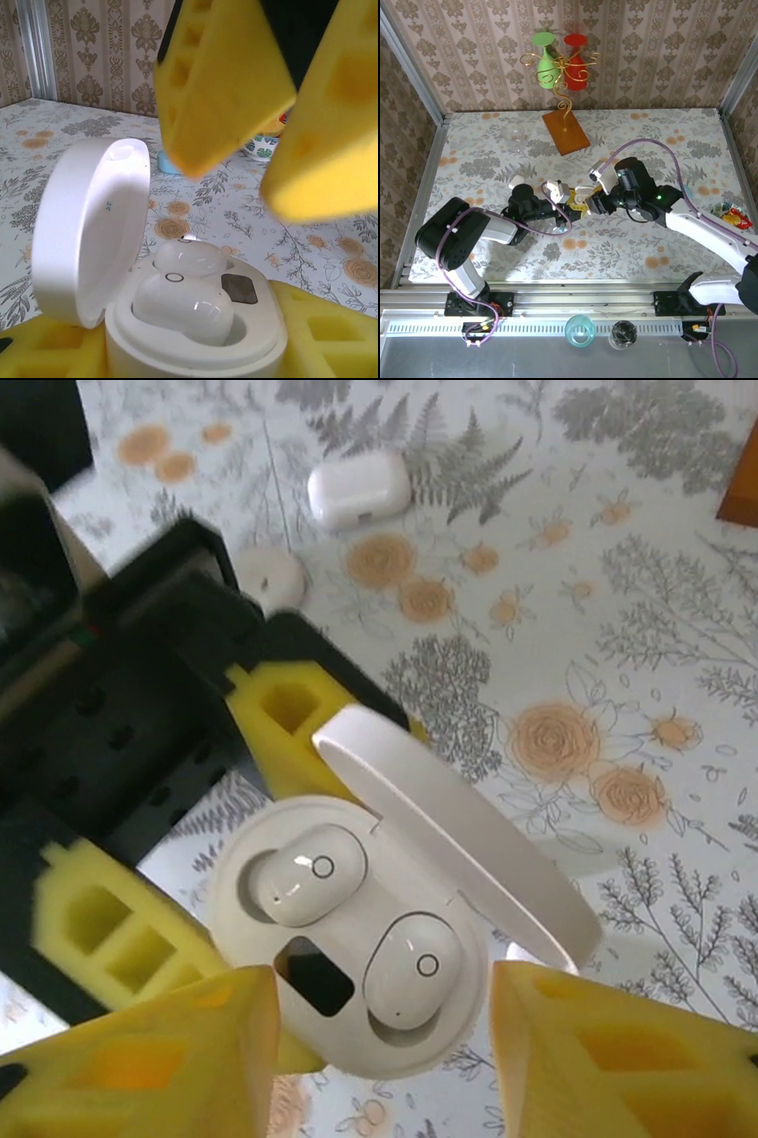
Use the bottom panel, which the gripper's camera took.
Q1. the depth at the closed case at x=358, y=488 in cm?
A1. 35.2

Q2. To aim at the closed case at x=358, y=488, where should the TCP go, across and up or down in cm? Positive means left and up.
A2. (1.0, 6.3)

